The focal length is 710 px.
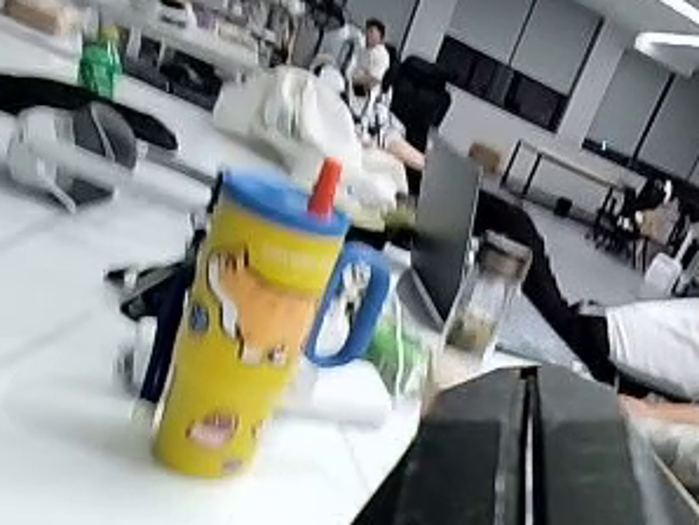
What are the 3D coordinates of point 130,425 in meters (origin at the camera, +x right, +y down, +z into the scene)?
(-0.157, 0.122, 0.568)

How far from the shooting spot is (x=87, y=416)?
22.13 inches

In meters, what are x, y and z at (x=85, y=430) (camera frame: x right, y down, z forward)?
(-0.179, 0.120, 0.546)

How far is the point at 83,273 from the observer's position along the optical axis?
2.622 feet

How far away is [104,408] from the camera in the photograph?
57.8cm

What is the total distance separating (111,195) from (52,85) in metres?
0.402

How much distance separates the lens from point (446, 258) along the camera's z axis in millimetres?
1014

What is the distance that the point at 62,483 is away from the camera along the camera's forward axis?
48.6 cm

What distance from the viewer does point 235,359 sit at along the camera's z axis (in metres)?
0.499

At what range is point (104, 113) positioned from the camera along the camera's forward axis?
1002 mm

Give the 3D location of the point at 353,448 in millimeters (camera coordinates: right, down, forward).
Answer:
(2, 164, 628)

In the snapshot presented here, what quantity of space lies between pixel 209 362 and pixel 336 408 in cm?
19.2

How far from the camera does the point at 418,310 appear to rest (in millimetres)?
1058

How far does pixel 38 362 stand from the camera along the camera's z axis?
0.616 metres
